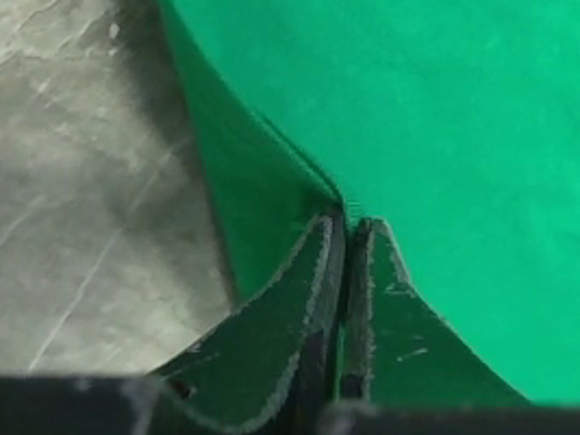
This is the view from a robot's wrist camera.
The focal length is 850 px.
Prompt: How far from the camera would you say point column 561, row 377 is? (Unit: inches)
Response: ~13.0 inches

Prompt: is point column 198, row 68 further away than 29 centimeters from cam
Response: no

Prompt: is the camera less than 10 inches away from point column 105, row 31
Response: yes

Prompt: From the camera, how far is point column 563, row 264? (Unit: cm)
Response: ~30.1 centimeters

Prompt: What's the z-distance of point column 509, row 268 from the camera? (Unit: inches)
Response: ~11.1 inches

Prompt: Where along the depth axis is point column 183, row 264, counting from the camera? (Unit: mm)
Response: ~212 millimeters

